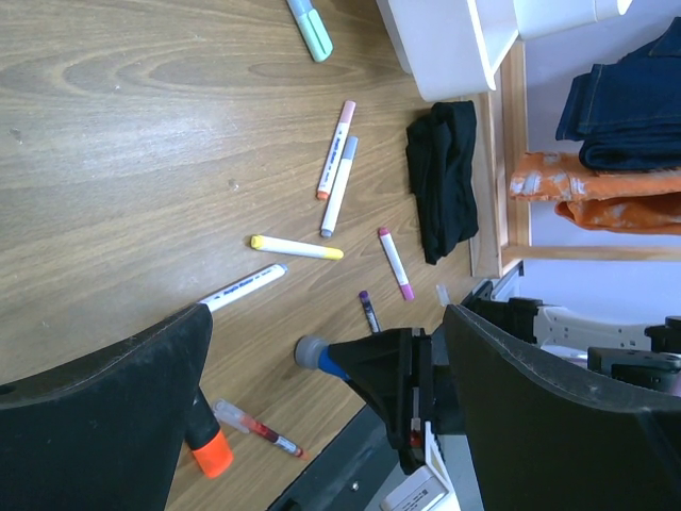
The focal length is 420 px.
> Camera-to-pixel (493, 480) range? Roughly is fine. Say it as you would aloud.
ten centimetres
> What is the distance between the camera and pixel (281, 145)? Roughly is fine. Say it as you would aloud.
forty centimetres
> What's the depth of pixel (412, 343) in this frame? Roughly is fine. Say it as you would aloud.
thirty-five centimetres
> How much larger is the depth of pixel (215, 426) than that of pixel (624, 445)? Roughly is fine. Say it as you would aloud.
twenty-eight centimetres
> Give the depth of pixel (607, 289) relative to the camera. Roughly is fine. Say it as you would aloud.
ninety-five centimetres
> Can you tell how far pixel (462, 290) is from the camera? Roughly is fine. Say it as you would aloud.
seventy-seven centimetres
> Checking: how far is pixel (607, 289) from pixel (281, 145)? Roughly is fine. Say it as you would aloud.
eighty-eight centimetres
